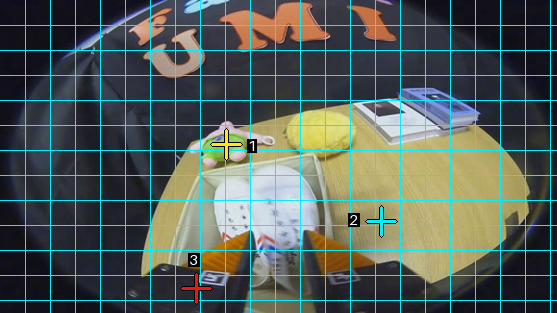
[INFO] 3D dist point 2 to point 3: 32 cm
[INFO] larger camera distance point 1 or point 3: point 1
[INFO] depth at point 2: 27 cm
